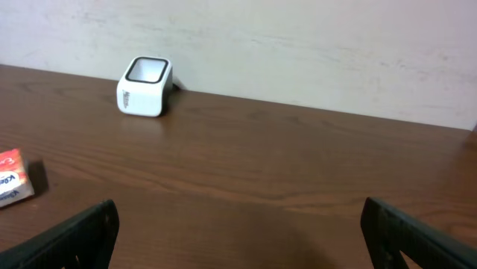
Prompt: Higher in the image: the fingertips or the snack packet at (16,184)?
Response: the snack packet at (16,184)

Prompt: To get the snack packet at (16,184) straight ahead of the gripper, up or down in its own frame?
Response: down

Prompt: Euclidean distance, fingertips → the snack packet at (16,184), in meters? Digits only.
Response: 0.299

